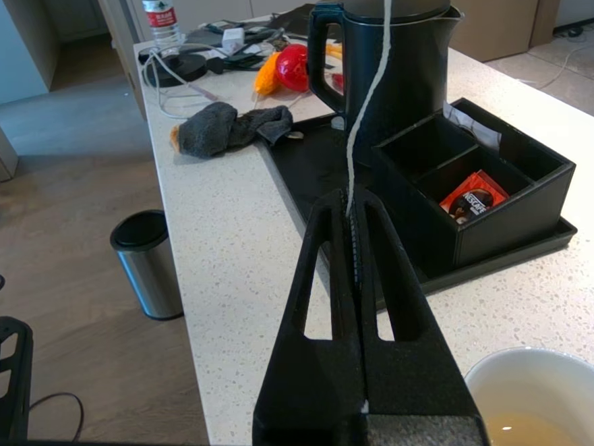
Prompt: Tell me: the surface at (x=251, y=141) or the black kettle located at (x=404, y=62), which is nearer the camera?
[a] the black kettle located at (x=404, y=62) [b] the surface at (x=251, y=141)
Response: a

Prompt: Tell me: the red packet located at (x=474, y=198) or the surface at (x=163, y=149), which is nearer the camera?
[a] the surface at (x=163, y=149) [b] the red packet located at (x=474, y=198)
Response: b

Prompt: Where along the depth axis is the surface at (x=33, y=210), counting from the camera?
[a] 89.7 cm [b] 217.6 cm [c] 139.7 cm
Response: b

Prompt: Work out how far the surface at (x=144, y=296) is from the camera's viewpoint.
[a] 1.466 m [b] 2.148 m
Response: a

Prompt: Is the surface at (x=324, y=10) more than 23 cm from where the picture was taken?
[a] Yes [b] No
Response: a

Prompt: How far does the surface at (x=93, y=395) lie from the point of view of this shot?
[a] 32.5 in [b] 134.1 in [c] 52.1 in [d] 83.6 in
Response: c

